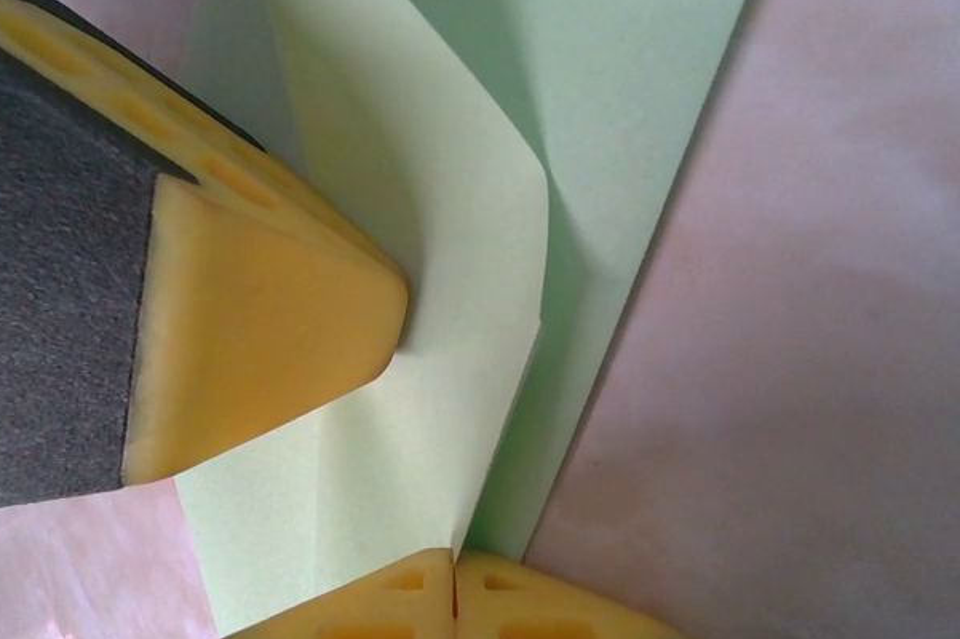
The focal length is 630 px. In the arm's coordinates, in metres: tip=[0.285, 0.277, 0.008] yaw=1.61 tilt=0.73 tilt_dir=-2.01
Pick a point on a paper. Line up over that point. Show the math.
Paper: pixel (417, 195)
Spot straight below the gripper: (458, 579)
Error right in the image ≈ -0.007 m
Error up in the image ≈ 0.057 m
Image right, in the arm's axes = (cos(yaw), sin(yaw)) = (cos(1.61), sin(1.61)) = (-0.039, 0.999)
Image up, in the arm's axes = (-sin(yaw), cos(yaw)) = (-0.999, -0.039)
Move = error right * image right + error up * image up = -0.007 * (-0.039, 0.999) + 0.057 * (-0.999, -0.039) = (-0.057, -0.009) m
New position = tip + move = (0.285, 0.277) + (-0.057, -0.009) = (0.228, 0.268) m
Length of the move = sqrt((-0.057)^2 + (-0.009)^2) = 0.058 m
Lined up already (within 0.02 m)? 0.058 >= 0.02, so no
